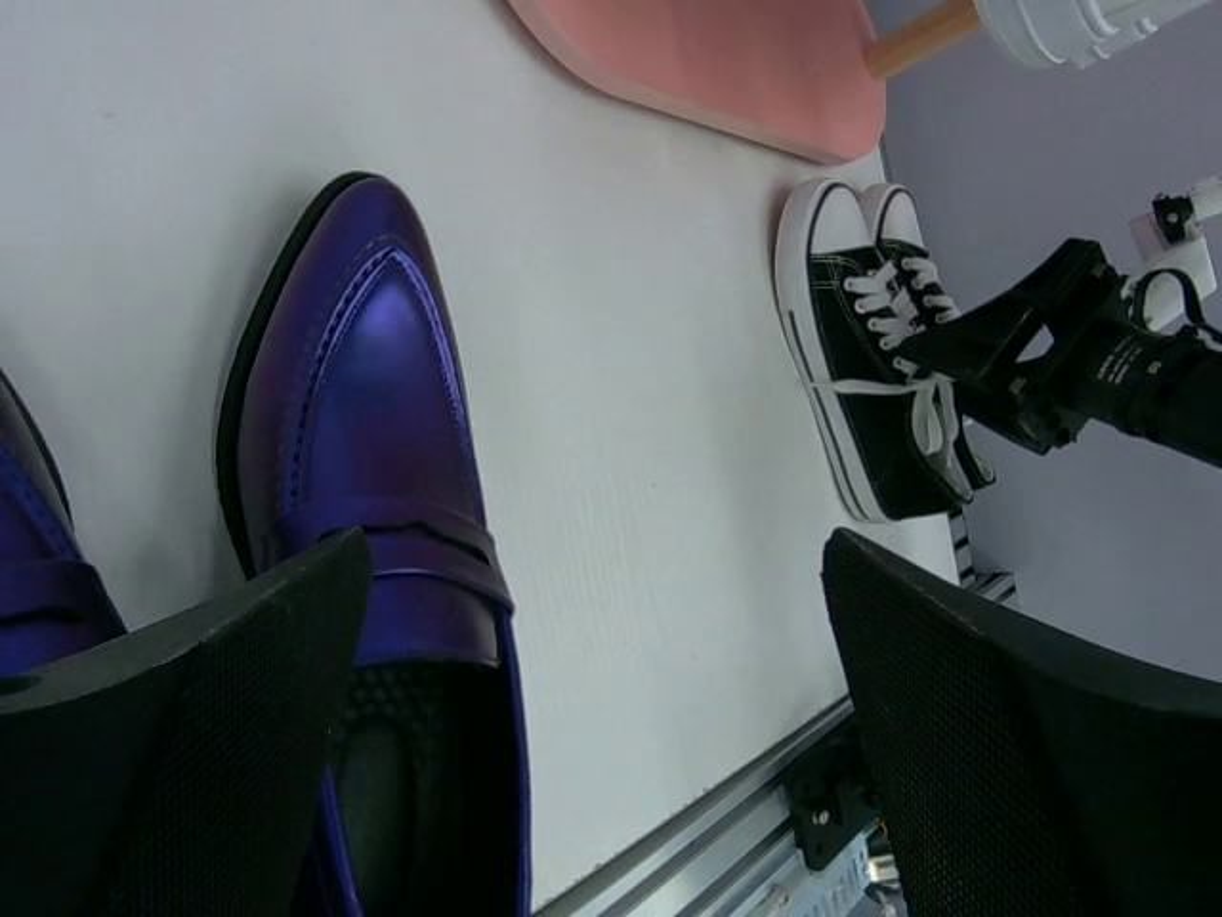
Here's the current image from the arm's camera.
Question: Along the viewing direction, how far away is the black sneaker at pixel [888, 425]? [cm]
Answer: It's 53.2 cm away.

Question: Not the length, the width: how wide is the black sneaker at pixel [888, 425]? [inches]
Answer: Approximately 3.0 in.

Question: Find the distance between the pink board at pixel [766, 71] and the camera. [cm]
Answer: The camera is 50.7 cm from the pink board at pixel [766, 71].

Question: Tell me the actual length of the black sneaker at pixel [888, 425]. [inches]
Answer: I'd guess 9.8 in.

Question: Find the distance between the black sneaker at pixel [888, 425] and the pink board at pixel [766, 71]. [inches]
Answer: roughly 10.1 in

